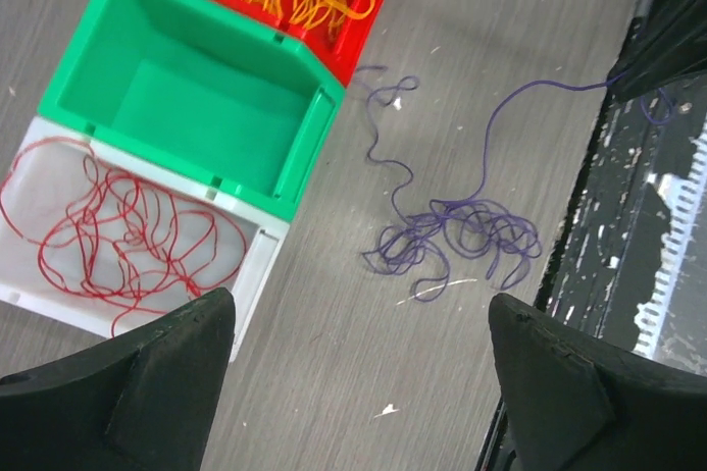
The approach-axis offset between the TCP and the white bin at <2, 273> is 0.09 m.
With respect to the gripper tips, the lateral displacement of the white bin at <2, 273> is 0.24 m to the left.
